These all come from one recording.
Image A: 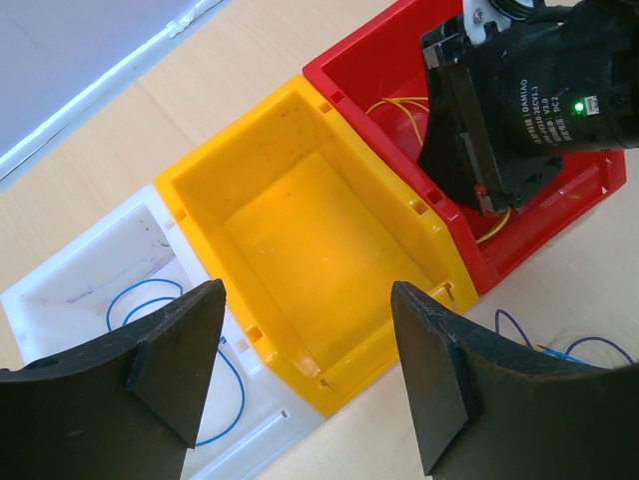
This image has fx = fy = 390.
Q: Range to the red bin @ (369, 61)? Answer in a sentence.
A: It's about 11.0 in away.
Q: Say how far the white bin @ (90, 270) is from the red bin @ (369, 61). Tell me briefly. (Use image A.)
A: Straight line: 9.9 in.
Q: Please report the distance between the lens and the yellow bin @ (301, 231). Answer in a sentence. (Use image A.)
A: I'd say 11.9 in.
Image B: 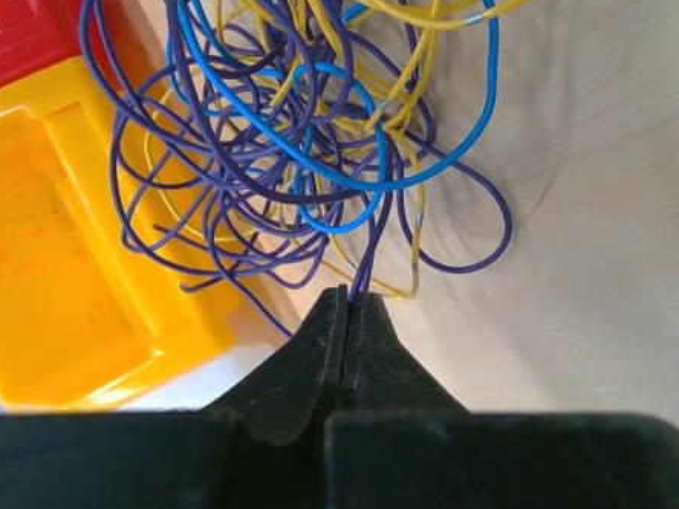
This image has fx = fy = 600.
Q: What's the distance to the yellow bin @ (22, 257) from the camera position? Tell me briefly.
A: Maybe 13.6 in.
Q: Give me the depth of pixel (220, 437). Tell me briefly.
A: 1.5 in.
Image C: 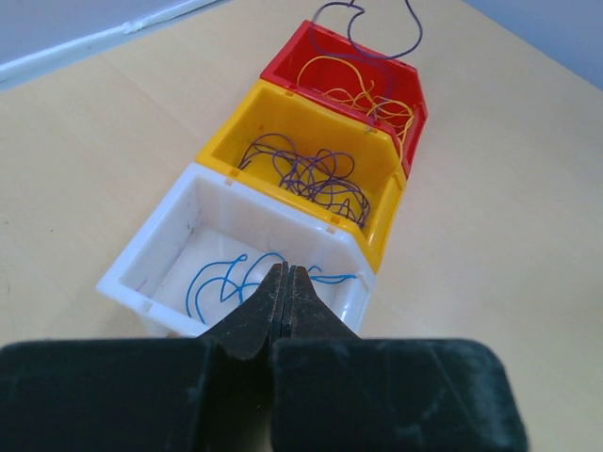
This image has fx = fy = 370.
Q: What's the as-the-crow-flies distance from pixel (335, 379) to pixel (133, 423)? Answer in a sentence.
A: That's roughly 0.7 in.
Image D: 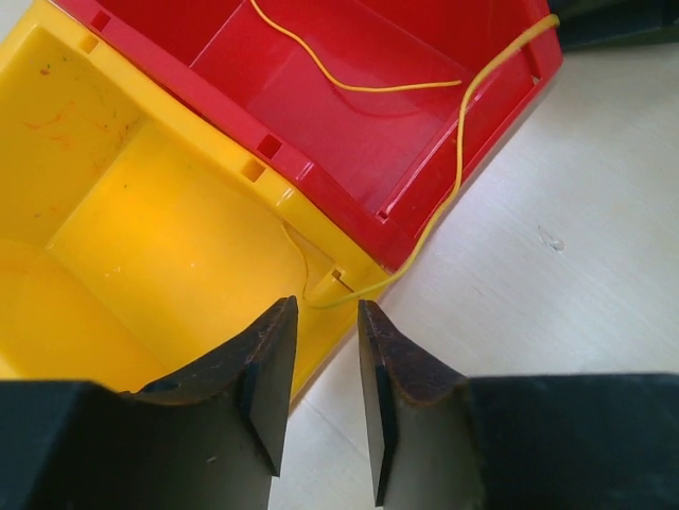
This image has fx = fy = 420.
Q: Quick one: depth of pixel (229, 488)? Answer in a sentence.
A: Its depth is about 2.8 in.
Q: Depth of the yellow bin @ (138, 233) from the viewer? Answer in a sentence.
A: The camera is 8.8 in from the yellow bin @ (138, 233).
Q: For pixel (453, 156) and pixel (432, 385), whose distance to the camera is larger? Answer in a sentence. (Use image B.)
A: Pixel (453, 156) is farther.
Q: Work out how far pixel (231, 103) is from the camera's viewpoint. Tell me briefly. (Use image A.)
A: About 13.9 in.
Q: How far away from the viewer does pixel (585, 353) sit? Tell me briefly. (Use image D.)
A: Approximately 7.4 in.
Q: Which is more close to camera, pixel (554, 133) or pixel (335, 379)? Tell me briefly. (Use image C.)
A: Going with pixel (335, 379).
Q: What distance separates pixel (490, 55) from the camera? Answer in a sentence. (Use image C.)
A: It's roughly 24.1 in from the lens.
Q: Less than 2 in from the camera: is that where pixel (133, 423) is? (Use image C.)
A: yep
